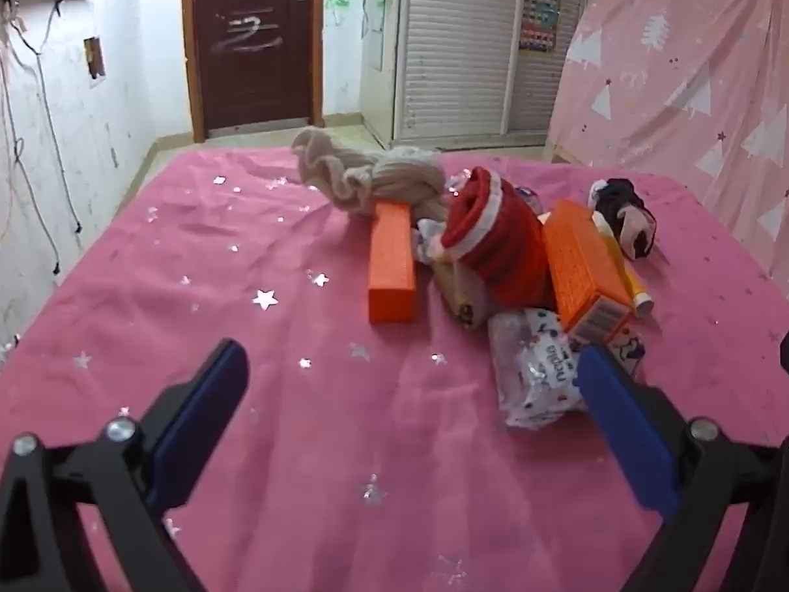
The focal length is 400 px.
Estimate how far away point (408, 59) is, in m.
2.026
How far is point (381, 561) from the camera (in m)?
0.105
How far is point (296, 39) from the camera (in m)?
2.313
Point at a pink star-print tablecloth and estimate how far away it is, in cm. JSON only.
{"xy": [250, 282], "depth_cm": 22.5}
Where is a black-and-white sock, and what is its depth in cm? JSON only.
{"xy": [624, 213], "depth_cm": 26.7}
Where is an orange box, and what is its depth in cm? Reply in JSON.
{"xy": [391, 270], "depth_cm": 20.6}
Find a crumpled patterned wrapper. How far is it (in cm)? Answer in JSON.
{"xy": [536, 373], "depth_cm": 14.7}
